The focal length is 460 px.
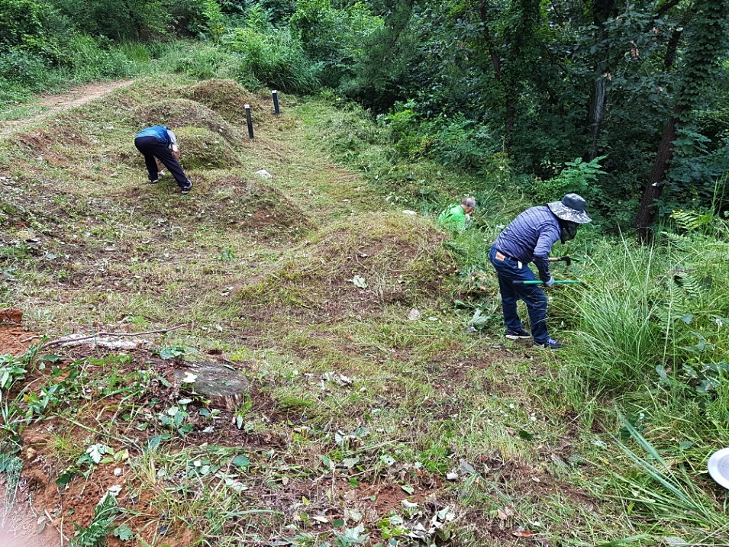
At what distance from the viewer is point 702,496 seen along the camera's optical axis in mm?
2579

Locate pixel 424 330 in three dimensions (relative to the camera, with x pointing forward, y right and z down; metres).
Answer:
(4.79, 0.62, 0.59)

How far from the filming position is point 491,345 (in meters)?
4.57

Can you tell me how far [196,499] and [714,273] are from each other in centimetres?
424

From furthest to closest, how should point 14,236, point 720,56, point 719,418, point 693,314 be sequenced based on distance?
point 720,56 > point 14,236 > point 693,314 > point 719,418

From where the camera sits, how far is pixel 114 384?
291 centimetres

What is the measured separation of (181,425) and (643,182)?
32.3 ft

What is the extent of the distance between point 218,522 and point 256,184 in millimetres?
6515

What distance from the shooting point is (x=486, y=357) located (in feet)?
14.3

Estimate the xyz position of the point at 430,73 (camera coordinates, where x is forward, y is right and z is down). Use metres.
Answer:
(13.69, 1.97, -5.92)

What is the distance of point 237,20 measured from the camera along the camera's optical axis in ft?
66.9

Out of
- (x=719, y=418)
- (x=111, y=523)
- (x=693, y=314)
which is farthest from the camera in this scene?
(x=693, y=314)

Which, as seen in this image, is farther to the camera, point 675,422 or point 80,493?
point 675,422

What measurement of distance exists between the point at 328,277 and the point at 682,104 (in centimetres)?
657

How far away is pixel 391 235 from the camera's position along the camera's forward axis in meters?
6.10

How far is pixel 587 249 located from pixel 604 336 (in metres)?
2.74

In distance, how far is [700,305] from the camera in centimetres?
354

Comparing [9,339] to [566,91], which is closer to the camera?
[9,339]

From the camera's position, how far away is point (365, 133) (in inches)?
470

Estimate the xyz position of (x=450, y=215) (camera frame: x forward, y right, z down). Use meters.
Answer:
(7.01, 1.31, -0.88)

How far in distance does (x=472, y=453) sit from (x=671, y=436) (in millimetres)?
1267

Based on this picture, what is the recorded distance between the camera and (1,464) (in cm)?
249
